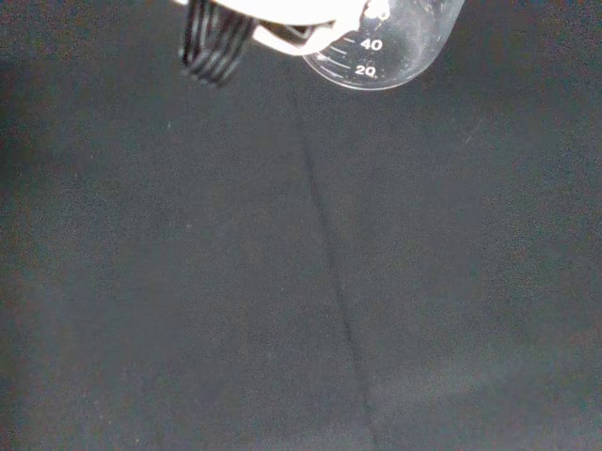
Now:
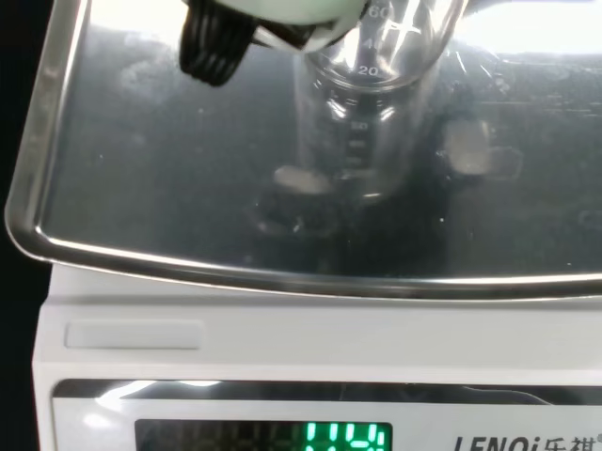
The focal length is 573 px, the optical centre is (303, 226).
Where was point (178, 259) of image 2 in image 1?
out of view
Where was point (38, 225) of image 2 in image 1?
out of view
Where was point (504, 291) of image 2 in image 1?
out of view
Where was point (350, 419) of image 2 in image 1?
out of view
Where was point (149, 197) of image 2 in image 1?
out of view
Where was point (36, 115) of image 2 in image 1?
out of view
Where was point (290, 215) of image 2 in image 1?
out of view
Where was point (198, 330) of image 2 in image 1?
out of view
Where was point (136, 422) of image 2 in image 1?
out of view
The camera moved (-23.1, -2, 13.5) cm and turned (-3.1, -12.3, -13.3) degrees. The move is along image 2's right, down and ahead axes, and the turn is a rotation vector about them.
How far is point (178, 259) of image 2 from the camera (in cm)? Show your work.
In image 1: out of view, so can't triangulate
Depth by eye ≈ 16.0 cm
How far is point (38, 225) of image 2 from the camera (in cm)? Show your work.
In image 1: out of view, so can't triangulate
Depth by eye ≈ 16.1 cm
